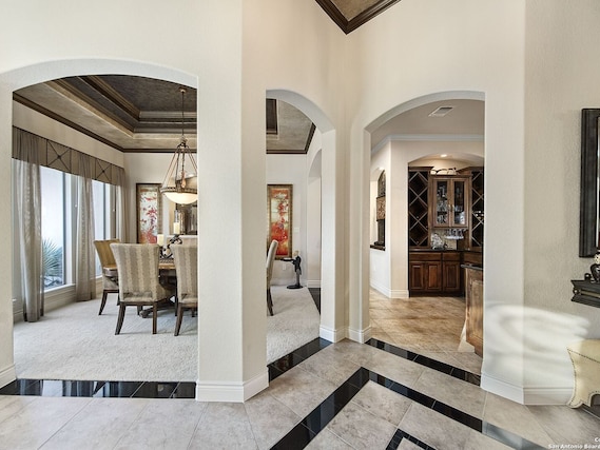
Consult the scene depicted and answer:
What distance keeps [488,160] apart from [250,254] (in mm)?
1958

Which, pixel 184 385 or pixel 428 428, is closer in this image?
pixel 428 428

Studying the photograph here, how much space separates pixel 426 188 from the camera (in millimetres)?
5345

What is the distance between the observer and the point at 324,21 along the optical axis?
9.54ft

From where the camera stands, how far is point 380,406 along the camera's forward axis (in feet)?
6.57

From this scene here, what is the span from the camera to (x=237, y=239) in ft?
6.83

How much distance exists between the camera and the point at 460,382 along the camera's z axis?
7.56 feet

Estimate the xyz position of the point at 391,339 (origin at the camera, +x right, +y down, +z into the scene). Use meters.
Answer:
(1.02, 1.27, 3.17)

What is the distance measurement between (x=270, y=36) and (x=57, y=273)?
510 cm

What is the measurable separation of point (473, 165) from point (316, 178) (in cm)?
315

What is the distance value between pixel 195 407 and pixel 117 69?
2554 mm

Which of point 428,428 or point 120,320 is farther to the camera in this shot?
point 120,320

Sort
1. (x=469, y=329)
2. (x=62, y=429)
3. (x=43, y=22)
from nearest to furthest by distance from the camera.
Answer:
(x=62, y=429) → (x=43, y=22) → (x=469, y=329)

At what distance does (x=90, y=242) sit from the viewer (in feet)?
16.5

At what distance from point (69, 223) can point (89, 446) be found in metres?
4.39

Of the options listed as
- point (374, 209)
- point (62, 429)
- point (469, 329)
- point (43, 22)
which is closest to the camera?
point (62, 429)

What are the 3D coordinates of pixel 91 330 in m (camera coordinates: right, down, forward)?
(-2.51, 1.27, 3.46)

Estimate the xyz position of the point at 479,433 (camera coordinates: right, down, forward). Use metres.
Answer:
(1.08, 1.26, 1.72)

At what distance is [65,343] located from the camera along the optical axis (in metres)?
3.08

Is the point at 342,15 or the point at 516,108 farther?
the point at 342,15

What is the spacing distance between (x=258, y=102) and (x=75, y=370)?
9.02ft

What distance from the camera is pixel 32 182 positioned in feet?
12.9

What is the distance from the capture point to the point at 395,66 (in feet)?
9.07
